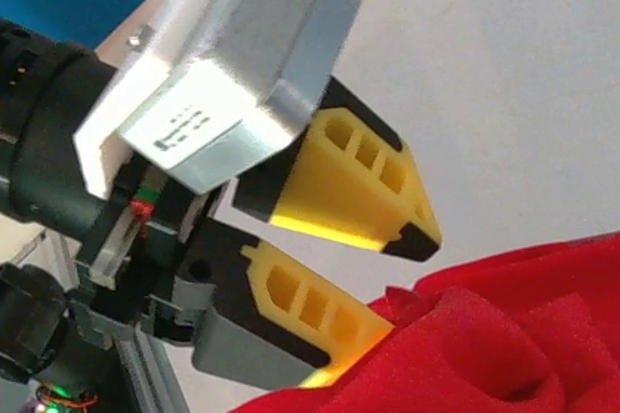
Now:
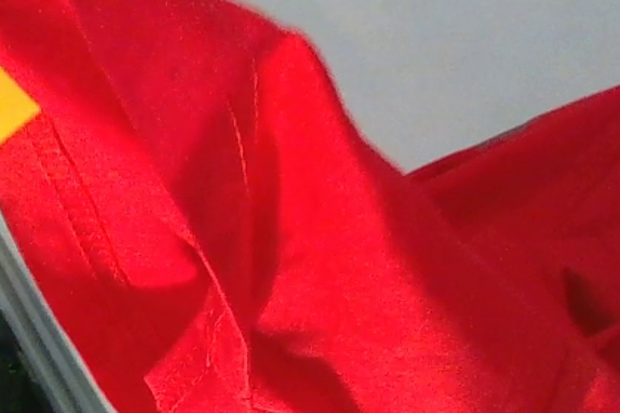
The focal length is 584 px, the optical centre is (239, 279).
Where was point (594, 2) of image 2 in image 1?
out of view
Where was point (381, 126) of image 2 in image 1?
[485, 212]
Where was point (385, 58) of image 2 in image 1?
[500, 158]
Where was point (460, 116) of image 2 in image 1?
[557, 217]
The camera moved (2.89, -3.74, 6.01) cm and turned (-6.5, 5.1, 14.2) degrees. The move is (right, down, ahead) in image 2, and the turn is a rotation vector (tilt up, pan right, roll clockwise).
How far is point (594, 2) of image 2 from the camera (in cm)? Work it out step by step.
Same point in image 1: out of view, so can't triangulate
Estimated depth: about 29.5 cm
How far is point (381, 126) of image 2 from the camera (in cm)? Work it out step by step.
Same point in image 1: (485, 212)
Lens distortion: small
Corrected for the turn = (485, 212) rotated by (6.5, -5.1, -14.2) degrees = (400, 95)
Parallax in y = 95 - 126 = -31 px
Pixels from centre = 95 - 279 = -184 px
Depth = (focal length * move down - pixels from centre * move ahead) / parallax = (584 * (-3.74) - (-184) * 6.01) / (-31) = (-2184.16 - (-1105.84)) / (-31) = -1078.32 / (-31) = 34.8 cm
